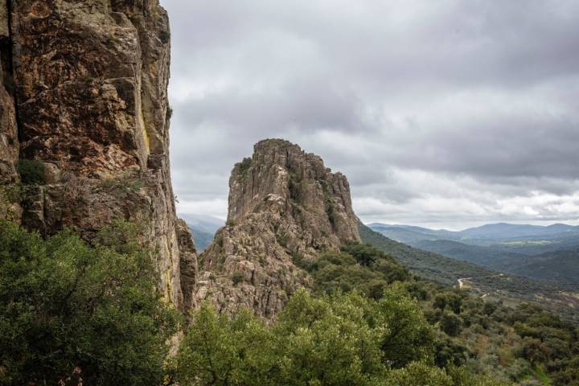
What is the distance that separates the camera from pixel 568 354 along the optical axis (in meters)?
74.9

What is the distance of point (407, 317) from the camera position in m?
37.4

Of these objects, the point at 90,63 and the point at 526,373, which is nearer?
the point at 90,63

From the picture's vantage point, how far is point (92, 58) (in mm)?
31938

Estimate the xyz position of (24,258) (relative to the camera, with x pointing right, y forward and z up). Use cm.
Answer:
(-1442, 1948, -357)

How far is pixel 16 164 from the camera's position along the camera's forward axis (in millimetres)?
27391

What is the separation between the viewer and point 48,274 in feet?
60.3

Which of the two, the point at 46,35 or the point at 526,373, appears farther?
the point at 526,373

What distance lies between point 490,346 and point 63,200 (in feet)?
275

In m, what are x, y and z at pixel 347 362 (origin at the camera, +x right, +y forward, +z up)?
(4.09, 25.12, -11.88)

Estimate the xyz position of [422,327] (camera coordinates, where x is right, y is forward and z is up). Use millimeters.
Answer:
(14076, 37875, -14246)

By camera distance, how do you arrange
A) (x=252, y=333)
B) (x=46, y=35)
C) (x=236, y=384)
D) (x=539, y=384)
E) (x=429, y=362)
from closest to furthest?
(x=236, y=384) < (x=252, y=333) < (x=46, y=35) < (x=429, y=362) < (x=539, y=384)

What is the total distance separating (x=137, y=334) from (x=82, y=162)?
17.2 metres

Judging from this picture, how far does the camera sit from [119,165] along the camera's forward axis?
1224 inches

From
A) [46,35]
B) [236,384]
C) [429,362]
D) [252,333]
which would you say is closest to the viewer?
[236,384]

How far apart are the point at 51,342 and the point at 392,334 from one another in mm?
30687

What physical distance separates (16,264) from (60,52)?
21341 mm

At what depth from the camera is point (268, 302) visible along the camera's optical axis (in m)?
75.5

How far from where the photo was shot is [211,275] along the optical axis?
75.7 m

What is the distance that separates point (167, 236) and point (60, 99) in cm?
1504

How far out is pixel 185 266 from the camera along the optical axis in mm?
42469

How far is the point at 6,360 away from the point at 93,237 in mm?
11018
